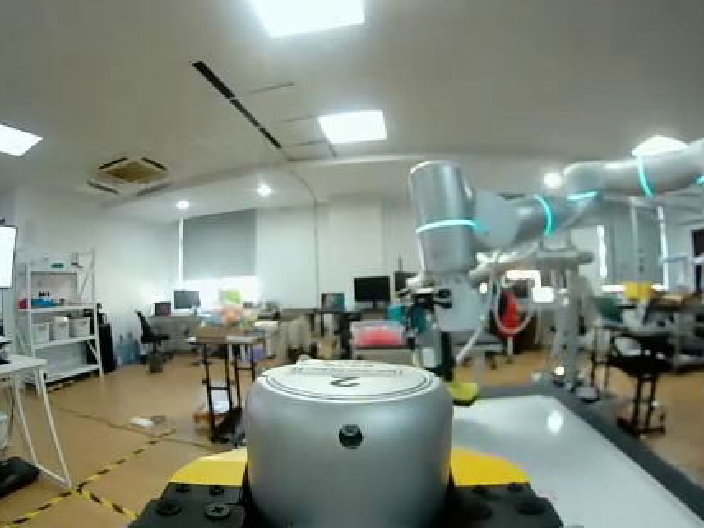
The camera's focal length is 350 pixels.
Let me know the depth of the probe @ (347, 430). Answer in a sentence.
The probe @ (347, 430) sits 0.06 m from the camera.
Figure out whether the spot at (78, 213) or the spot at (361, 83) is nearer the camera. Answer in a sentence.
When the spot at (361, 83) and the spot at (78, 213) are compared by distance to the camera, the closer is the spot at (361, 83).
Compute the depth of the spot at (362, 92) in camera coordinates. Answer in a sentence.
Relative to the camera, the spot at (362, 92) sits at a depth of 2.70 m.
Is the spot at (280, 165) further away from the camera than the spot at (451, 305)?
yes
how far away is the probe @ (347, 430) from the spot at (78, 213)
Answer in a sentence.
The direct distance between the spot at (78, 213) and the probe @ (347, 430) works out to 5.42 m.
